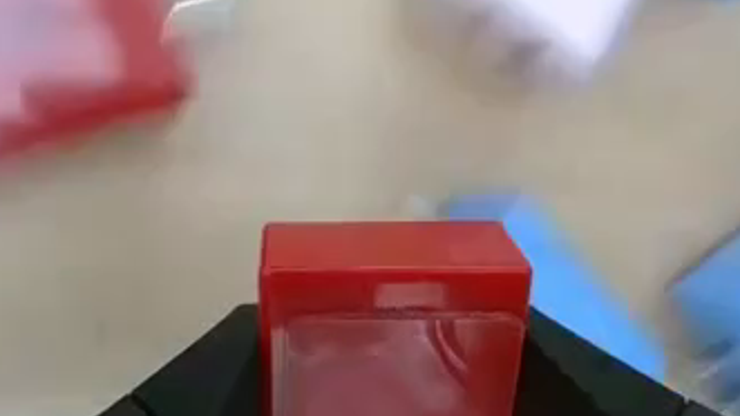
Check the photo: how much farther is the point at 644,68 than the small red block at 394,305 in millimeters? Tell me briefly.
Estimated 118 mm.
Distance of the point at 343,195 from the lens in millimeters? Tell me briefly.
It's about 171 mm away.
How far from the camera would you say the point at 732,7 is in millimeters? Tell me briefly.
Its depth is about 210 mm.
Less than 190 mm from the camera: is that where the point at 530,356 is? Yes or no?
yes
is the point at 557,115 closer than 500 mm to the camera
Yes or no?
yes
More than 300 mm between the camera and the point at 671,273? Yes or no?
no
